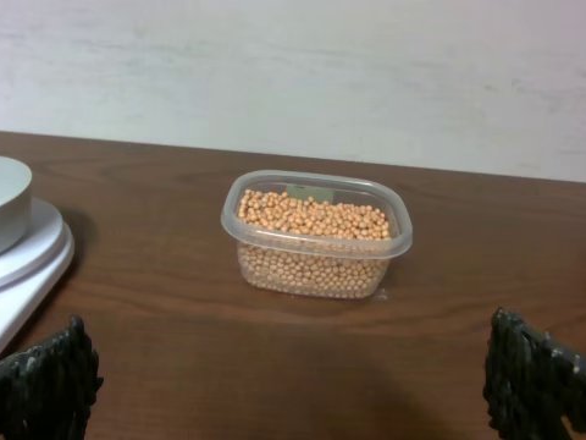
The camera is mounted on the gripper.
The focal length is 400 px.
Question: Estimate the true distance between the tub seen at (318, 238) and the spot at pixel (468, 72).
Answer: 0.403m.

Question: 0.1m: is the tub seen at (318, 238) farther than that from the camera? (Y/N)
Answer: Y.

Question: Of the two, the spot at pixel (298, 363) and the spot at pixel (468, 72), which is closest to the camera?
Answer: The spot at pixel (298, 363).

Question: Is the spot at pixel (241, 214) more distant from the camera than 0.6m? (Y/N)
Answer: N.

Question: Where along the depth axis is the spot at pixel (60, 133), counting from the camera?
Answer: 0.591m.

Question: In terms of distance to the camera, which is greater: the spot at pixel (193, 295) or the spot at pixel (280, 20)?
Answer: The spot at pixel (280, 20).

